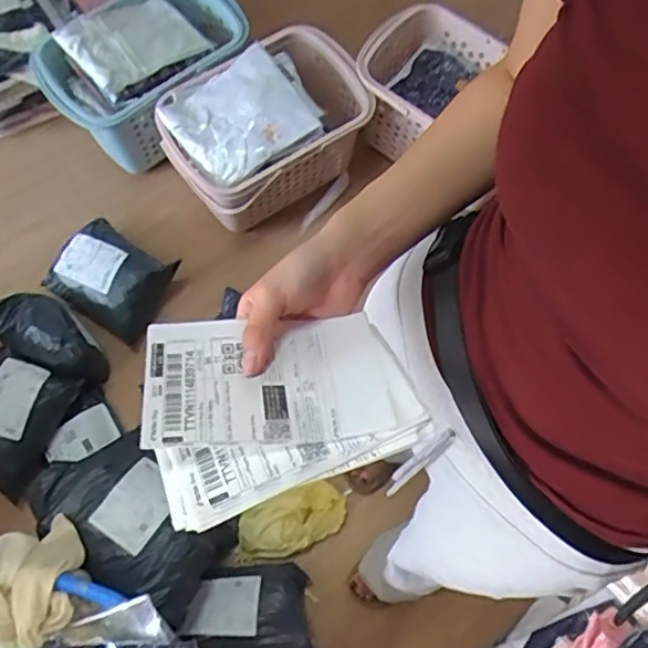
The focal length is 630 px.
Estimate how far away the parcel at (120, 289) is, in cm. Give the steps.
Endpoints: (62, 247), (160, 306)
Physical size: about 24.8 cm
Size in pixels = sqrt((160 - 62)^2 + (306 - 247)^2) = 114 px
Depth = focal length * physical size / size in pixels = 630 * 24.8 / 114 = 137.1 cm
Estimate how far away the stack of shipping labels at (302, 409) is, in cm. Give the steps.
Endpoints: (142, 427), (431, 427)
Physical size: about 18.9 cm
Size in pixels = 431 - 142 = 289 px
Depth = focal length * physical size / size in pixels = 630 * 18.9 / 289 = 41.2 cm
